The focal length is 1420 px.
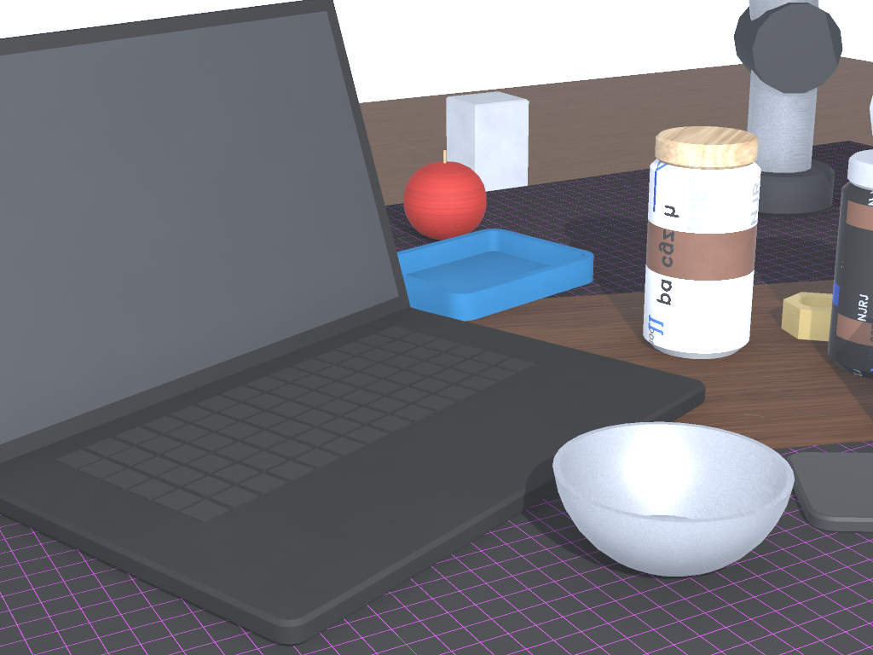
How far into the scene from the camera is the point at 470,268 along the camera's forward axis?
1068 mm

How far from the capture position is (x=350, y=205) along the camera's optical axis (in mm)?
920

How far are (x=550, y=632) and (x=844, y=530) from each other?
0.549ft

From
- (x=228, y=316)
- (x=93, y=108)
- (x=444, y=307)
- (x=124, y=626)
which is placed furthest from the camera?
(x=444, y=307)

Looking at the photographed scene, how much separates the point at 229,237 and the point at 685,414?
0.937 feet

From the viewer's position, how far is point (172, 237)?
81.1cm

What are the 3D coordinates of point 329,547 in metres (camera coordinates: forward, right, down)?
(0.629, -0.047, 0.098)

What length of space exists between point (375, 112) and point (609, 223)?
4.487 metres

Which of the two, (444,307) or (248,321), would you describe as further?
(444,307)

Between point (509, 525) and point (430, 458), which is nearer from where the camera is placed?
point (509, 525)

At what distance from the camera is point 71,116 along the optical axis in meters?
0.768

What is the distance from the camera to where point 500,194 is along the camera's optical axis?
130.5 centimetres

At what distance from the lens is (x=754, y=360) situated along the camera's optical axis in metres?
0.884

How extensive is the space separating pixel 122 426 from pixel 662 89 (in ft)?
18.138

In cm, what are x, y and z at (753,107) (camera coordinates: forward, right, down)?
(122.3, 27.3, -18.9)

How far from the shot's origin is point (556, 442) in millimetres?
737

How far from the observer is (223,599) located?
590 millimetres
